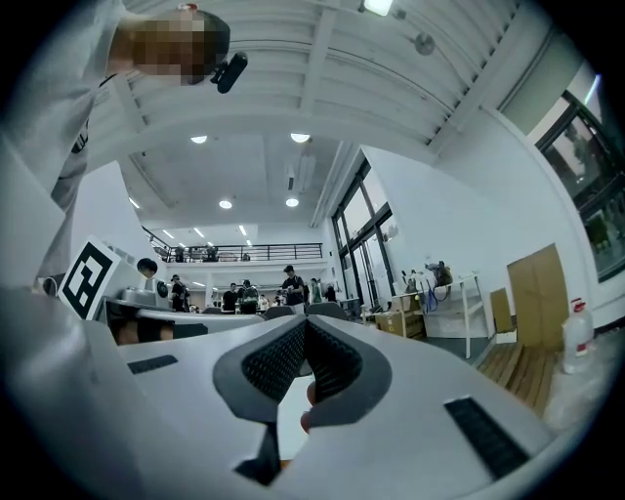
pixel [402, 318] observed depth:
1.8 m
pixel [402, 318] to pixel [395, 189] straight line:
2.3 m
less depth (pixel [395, 189] vs pixel [335, 177]):
pixel [395, 189]
distance camera to pixel [306, 148]:
4.2 m
